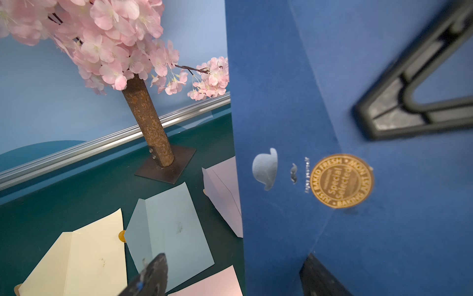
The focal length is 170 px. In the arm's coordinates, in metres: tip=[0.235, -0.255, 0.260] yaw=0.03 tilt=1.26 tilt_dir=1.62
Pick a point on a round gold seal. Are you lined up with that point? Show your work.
Round gold seal: at (342, 178)
Where the gripper would land if it went straight down: below the image
Error right in the image ≈ 0.050 m
Error up in the image ≈ 0.014 m
Image right, in the arm's axes = (cos(yaw), sin(yaw)) = (cos(0.03), sin(0.03)) = (1.000, 0.030)
Image up, in the arm's axes = (-sin(yaw), cos(yaw)) = (-0.030, 1.000)
Move = error right × image right + error up × image up = 0.050 × (1.000, 0.030) + 0.014 × (-0.030, 1.000) = (0.050, 0.015) m
Target = tip + move = (0.235, -0.255) + (0.050, 0.015) = (0.285, -0.240) m
Length of the move = √(0.050² + 0.015²) = 0.052 m
Lined up (within 0.02 m)? 0.052 ≥ 0.02, so no
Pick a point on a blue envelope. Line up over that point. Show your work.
Blue envelope: at (311, 52)
Where the gripper would land if it went straight down: below the image
Error right in the image ≈ 0.036 m
Error up in the image ≈ 0.046 m
Image right, in the arm's axes = (cos(yaw), sin(yaw)) = (cos(0.03), sin(0.03)) = (1.000, 0.030)
Image up, in the arm's axes = (-sin(yaw), cos(yaw)) = (-0.030, 1.000)
Move = error right × image right + error up × image up = 0.036 × (1.000, 0.030) + 0.046 × (-0.030, 1.000) = (0.035, 0.047) m
Target = tip + move = (0.235, -0.255) + (0.035, 0.047) = (0.270, -0.208) m
Length of the move = √(0.035² + 0.047²) = 0.059 m
Already lined up (within 0.02 m)? 0.059 ≥ 0.02, so no
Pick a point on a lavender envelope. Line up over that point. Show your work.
Lavender envelope: at (220, 181)
Where the gripper would land if it went straight down: below the image
Error right in the image ≈ -0.048 m
Error up in the image ≈ 0.248 m
Image right, in the arm's axes = (cos(yaw), sin(yaw)) = (cos(0.03), sin(0.03)) = (1.000, 0.030)
Image up, in the arm's axes = (-sin(yaw), cos(yaw)) = (-0.030, 1.000)
Move = error right × image right + error up × image up = -0.048 × (1.000, 0.030) + 0.248 × (-0.030, 1.000) = (-0.055, 0.247) m
Target = tip + move = (0.235, -0.255) + (-0.055, 0.247) = (0.180, -0.008) m
Length of the move = √((-0.055)² + 0.247²) = 0.253 m
Already lined up (within 0.02 m)? 0.253 ≥ 0.02, so no
